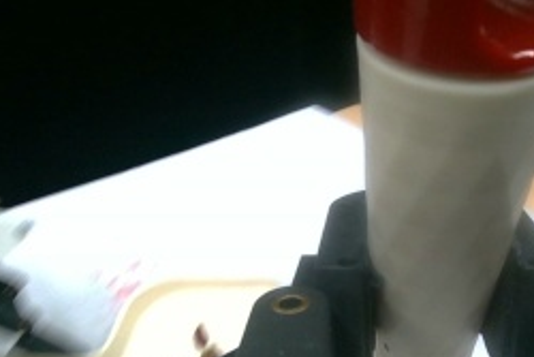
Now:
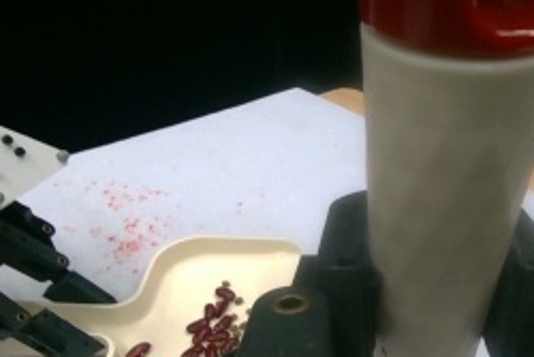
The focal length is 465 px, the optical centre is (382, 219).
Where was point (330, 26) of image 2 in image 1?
[354, 31]
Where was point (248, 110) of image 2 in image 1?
[260, 132]
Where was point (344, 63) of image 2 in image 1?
hidden
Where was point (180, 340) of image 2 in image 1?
out of view
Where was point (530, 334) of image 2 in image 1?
on the gripper
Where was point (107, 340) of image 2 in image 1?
out of view
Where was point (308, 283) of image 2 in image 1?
on the gripper
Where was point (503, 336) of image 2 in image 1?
on the gripper
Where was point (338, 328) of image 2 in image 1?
on the gripper
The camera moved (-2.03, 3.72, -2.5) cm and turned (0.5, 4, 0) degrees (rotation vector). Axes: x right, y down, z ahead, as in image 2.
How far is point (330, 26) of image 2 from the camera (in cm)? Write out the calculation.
Same point in image 1: (354, 31)
Lens distortion: small
Without the rotation = (354, 31) rotated by (-0.5, -4, 0) degrees = (321, 34)
Parallax in x = 321 - 330 = -9 px, too small to triangulate
Estimated depth ≈ 145.5 cm
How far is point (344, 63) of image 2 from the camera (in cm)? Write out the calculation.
Same point in image 1: hidden, so can't triangulate
Estimated depth ≈ 152.1 cm
